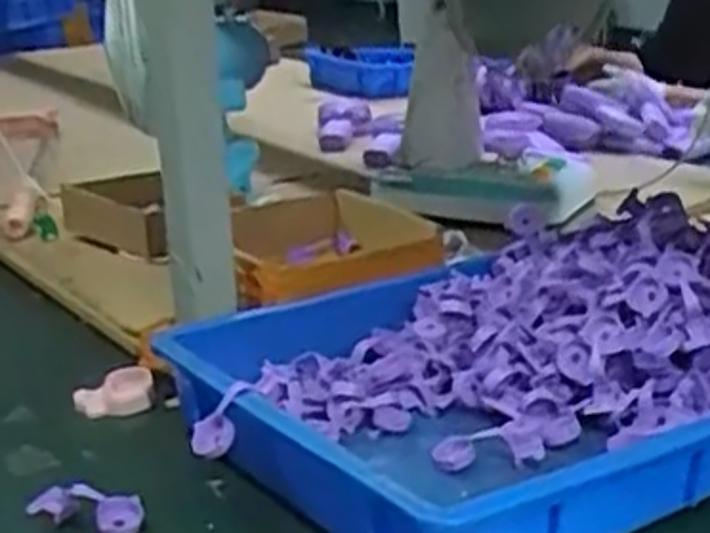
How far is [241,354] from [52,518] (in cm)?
20.7

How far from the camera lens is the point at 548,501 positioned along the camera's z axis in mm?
613

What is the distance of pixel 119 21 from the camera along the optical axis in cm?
126.9

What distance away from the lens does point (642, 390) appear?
2.619ft

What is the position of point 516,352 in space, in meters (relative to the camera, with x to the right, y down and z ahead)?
(0.124, 0.066, 0.845)

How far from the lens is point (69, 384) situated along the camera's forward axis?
0.92 metres

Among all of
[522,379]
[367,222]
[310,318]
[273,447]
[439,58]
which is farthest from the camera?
[439,58]

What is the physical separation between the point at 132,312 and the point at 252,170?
259 millimetres

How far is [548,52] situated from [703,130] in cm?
57.8

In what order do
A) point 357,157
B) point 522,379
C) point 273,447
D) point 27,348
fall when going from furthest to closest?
1. point 357,157
2. point 27,348
3. point 522,379
4. point 273,447

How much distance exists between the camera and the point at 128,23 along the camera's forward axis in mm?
1243

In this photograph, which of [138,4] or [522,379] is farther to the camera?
[138,4]

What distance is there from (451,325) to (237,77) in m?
0.49

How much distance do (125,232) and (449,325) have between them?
477mm

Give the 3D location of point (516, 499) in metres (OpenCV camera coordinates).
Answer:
(0.088, 0.128, 0.602)

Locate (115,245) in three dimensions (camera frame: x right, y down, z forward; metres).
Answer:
(-0.259, -0.023, 1.246)

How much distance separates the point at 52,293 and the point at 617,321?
2.014ft

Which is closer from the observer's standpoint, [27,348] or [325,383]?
[325,383]

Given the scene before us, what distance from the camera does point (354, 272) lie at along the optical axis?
0.96m

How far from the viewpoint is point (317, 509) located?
0.72 meters

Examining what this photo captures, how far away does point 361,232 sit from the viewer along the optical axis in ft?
3.83

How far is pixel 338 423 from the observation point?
0.83 m

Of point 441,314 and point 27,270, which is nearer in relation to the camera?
point 441,314
